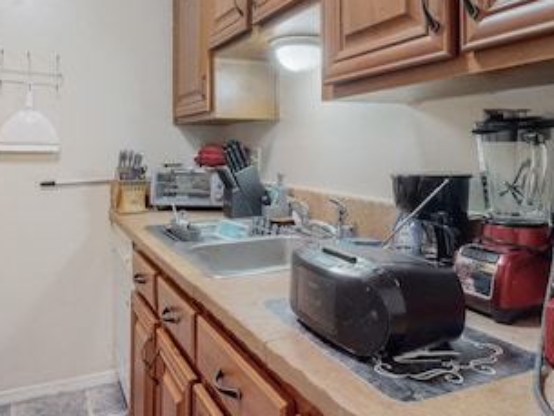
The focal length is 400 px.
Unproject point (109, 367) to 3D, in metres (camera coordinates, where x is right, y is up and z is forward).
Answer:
(-0.90, -0.83, 2.06)

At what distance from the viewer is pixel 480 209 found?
118cm

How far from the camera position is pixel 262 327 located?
2.55 feet

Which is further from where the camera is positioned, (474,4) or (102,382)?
(102,382)

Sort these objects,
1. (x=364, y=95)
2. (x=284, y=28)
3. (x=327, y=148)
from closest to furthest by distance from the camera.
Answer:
(x=364, y=95), (x=284, y=28), (x=327, y=148)

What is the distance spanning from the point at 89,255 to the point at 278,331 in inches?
59.4

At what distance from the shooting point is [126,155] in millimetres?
1868

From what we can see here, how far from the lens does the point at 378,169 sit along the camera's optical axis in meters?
1.41

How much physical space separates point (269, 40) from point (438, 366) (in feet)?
3.83

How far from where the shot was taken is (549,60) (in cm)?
76

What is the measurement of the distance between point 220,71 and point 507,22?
3.84ft

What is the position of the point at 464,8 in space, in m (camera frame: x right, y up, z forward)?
(0.30, 0.35, 0.76)

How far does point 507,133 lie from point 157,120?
157 centimetres

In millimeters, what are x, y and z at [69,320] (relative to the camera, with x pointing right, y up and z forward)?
(-1068, -571, 1910)

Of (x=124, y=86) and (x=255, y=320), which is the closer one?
(x=255, y=320)

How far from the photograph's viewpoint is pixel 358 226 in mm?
1443

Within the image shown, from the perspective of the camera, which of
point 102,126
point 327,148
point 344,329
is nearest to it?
point 344,329

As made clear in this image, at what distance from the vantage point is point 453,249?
3.57 ft

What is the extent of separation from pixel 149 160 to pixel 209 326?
1.35m

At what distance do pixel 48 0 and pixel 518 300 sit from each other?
2.05 m

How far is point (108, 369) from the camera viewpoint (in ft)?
6.74

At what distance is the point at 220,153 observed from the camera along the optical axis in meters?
1.95

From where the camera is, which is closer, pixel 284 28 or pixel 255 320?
pixel 255 320
